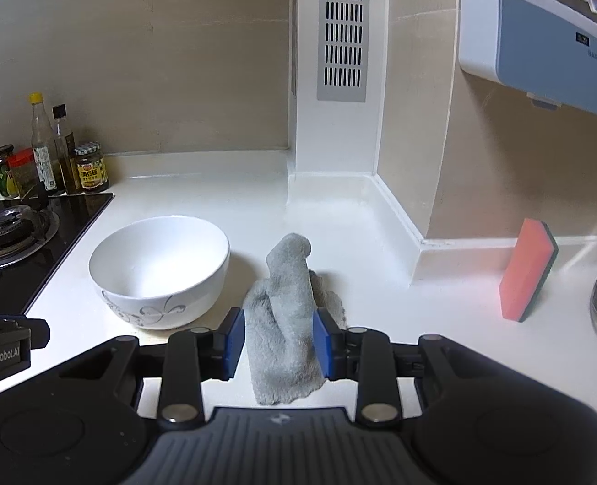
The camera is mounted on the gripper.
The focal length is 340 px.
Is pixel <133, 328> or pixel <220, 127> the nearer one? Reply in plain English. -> The nearer one is pixel <133, 328>.
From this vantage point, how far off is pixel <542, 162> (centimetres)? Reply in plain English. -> Close to 35.6 cm.
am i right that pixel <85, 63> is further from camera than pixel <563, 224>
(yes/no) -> yes
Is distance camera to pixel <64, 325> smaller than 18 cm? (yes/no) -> no
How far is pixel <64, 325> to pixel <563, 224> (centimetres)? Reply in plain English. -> Looks like 70.8 cm.
